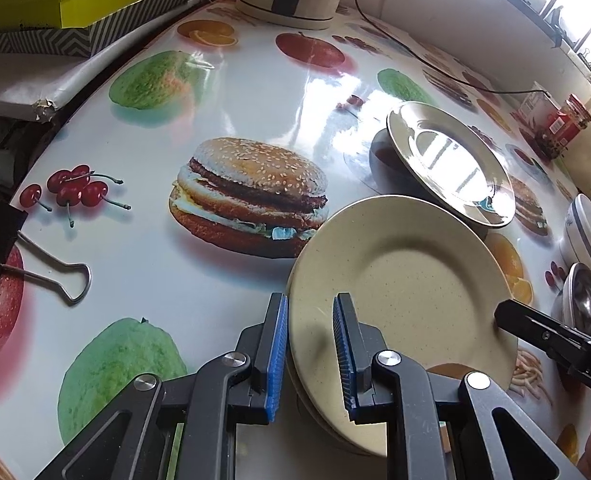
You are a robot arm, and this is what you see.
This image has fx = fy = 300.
What's the z-distance of point (x=121, y=160) from the camera?
a) 3.5 centimetres
b) 34.3 centimetres
c) 7.5 centimetres
d) 16.0 centimetres
Answer:
d)
What's the z-distance of point (x=340, y=327) from the camera?
a) 9.8 centimetres
b) 15.0 centimetres
Answer:
a)
What's the z-distance of point (x=220, y=207) from the camera?
a) 27.1 centimetres
b) 16.5 centimetres
c) 6.1 centimetres
d) 10.0 centimetres
Answer:
b)
